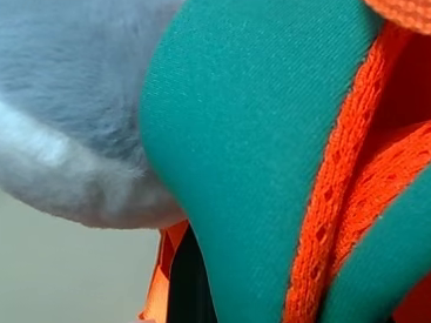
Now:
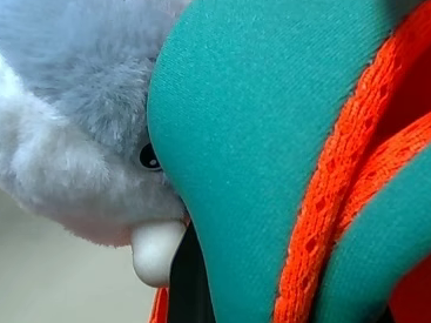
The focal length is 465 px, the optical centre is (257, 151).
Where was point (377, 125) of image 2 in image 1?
on the gripper
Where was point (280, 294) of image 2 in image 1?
moved
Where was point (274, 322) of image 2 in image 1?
moved
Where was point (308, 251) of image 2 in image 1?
moved
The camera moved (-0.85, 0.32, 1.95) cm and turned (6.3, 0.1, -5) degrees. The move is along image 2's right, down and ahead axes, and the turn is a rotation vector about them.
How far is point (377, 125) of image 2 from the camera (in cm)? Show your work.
Match in image 1: it moves with the camera, so can't triangulate
Estimated depth ≈ 6.6 cm
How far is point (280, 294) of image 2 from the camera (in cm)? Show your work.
Match in image 1: it moved, so can't triangulate
Estimated depth ≈ 6.8 cm
